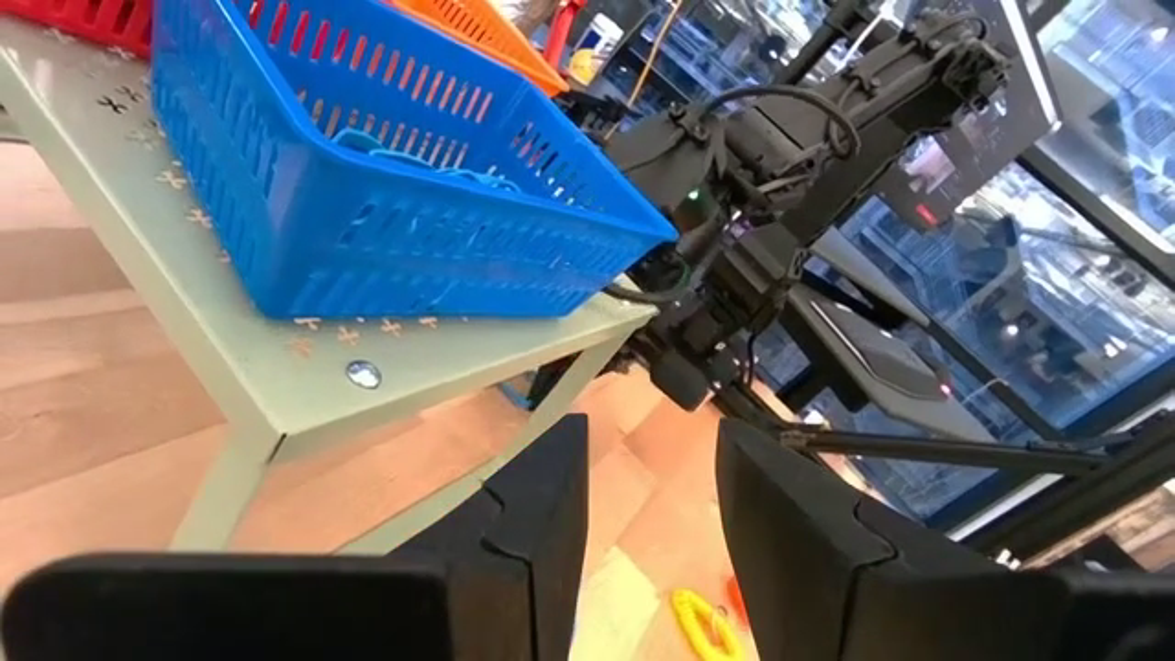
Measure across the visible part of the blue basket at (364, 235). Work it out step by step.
True size: about 14.7 cm
Edges: (182, 158), (604, 158)
Size in the image = 604 - 182 = 422 px
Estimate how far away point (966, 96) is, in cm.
48.9
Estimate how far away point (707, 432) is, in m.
0.609
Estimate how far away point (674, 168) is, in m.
0.360
